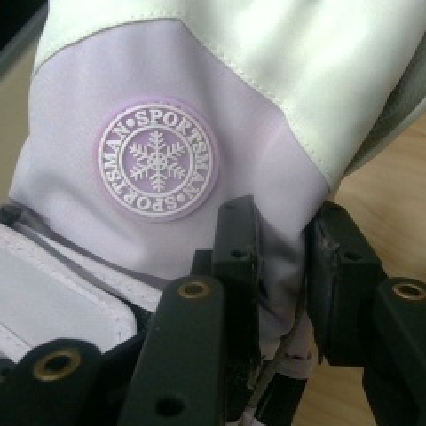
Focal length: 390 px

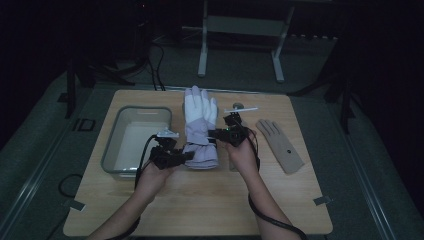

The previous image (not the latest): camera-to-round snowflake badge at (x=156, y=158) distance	0.089 m
